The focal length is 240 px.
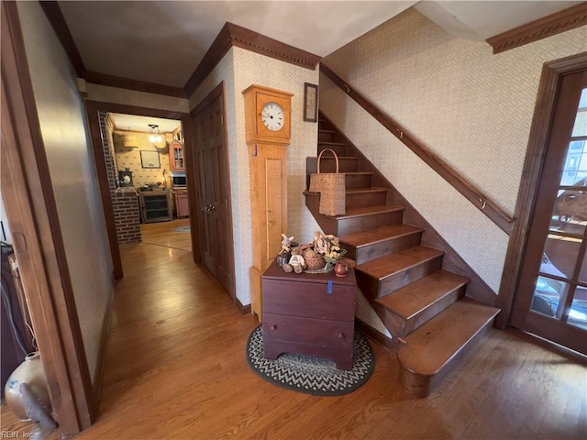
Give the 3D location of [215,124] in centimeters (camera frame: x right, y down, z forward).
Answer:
(-75, -92, 229)

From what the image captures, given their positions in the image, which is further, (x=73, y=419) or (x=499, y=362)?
(x=499, y=362)

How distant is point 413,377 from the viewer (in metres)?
1.37

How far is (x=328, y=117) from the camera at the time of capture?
3.20m

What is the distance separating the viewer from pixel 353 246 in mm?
1905

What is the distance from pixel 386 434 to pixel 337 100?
3193mm

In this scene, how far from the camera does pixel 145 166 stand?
21.3 ft

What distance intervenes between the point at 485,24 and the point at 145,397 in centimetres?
319

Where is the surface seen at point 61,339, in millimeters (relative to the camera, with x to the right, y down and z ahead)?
(-1070, 553, 1104)

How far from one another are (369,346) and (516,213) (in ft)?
4.91

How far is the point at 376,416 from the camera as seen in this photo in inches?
50.2

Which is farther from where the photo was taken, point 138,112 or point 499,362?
point 138,112

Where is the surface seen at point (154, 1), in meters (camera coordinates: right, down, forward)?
(-0.81, -1.27, 1.39)

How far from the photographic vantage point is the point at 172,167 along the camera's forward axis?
6.80 metres

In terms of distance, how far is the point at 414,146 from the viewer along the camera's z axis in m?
2.33

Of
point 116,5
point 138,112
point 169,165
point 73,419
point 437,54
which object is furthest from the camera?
point 169,165

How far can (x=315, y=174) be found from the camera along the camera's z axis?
2.04 meters

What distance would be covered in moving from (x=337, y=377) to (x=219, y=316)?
3.76 ft

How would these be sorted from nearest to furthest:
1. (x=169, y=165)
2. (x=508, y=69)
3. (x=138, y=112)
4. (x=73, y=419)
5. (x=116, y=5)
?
(x=73, y=419), (x=116, y=5), (x=508, y=69), (x=138, y=112), (x=169, y=165)

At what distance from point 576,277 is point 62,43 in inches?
156

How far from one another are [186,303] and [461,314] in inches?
95.6

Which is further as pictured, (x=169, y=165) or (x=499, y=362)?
(x=169, y=165)

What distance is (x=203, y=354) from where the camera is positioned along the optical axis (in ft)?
5.59
